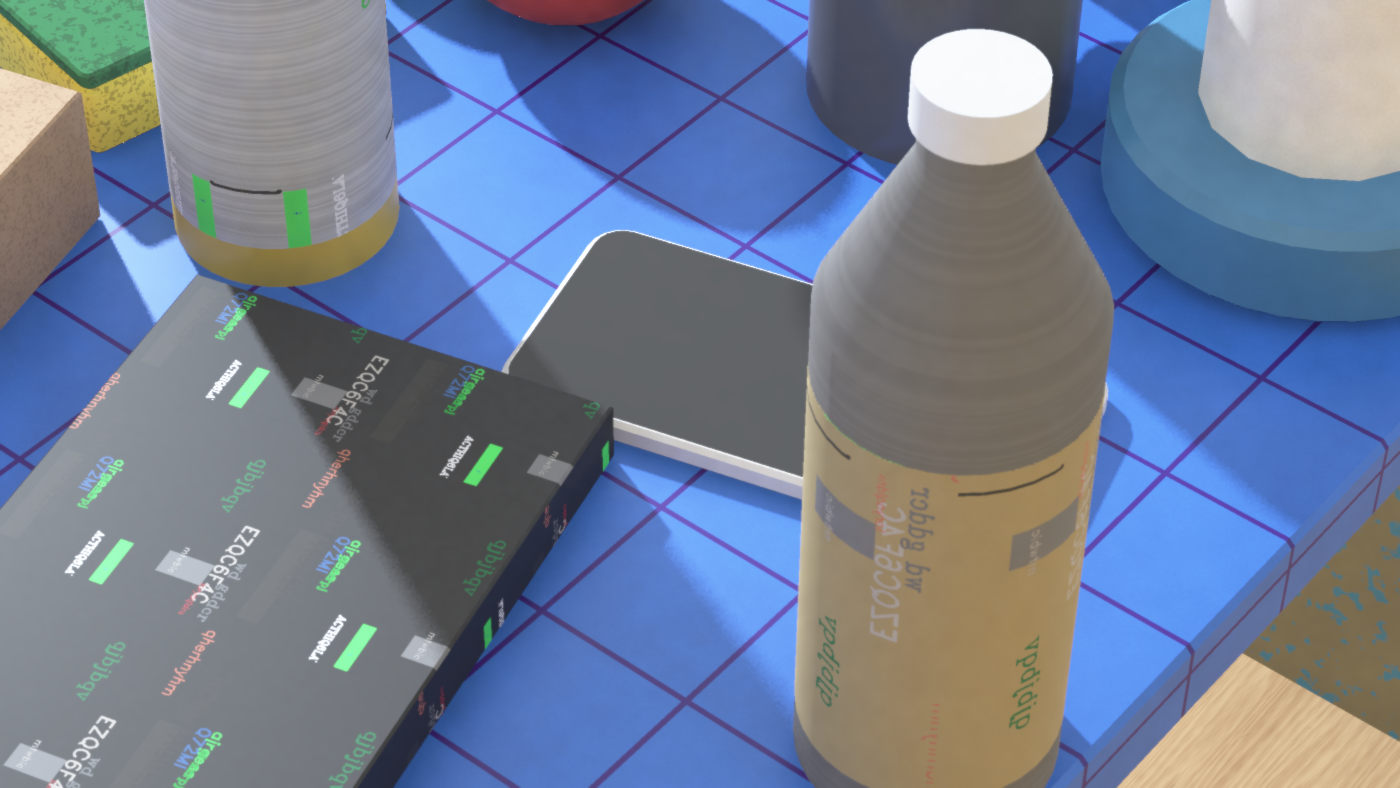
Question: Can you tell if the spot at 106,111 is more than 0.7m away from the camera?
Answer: yes

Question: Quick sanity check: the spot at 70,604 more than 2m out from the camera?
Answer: no

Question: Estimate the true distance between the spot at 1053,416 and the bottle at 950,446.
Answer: approximately 0.024m

